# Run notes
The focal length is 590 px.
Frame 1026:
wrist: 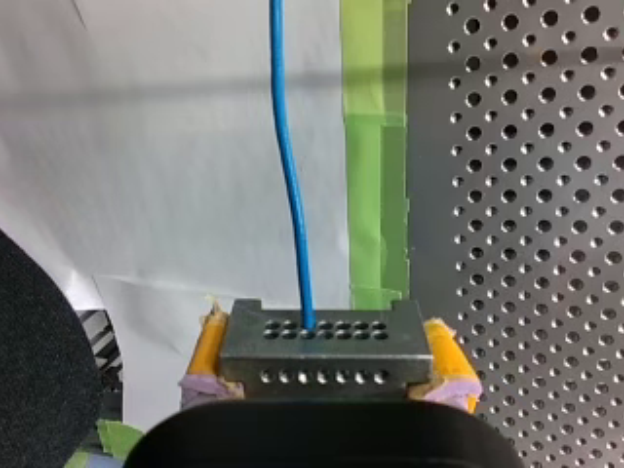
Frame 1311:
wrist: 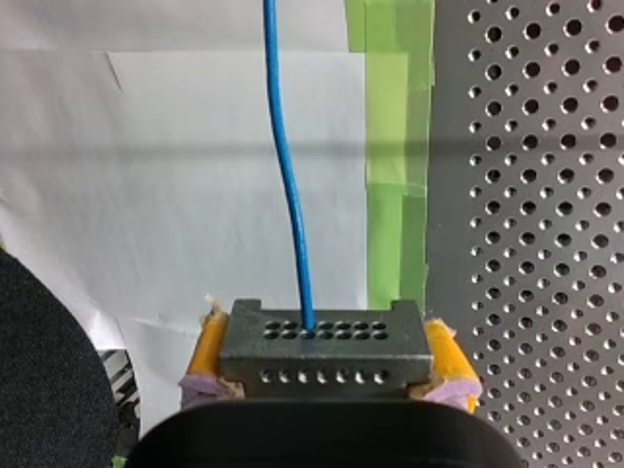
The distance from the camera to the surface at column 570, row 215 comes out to 35 centimetres.
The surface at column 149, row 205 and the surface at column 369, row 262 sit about 19 centimetres from each other.
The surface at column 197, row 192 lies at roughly 46 centimetres from the camera.
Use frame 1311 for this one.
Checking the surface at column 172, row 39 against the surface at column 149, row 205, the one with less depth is the surface at column 172, row 39.
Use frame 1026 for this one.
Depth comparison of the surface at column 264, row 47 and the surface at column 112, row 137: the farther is the surface at column 112, row 137.
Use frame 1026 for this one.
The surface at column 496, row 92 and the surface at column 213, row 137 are 20 centimetres apart.
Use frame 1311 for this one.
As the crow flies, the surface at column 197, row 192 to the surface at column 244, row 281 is 8 centimetres.
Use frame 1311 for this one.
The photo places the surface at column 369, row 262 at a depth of 41 centimetres.
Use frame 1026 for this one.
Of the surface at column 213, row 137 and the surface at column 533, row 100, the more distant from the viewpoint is the surface at column 213, row 137.
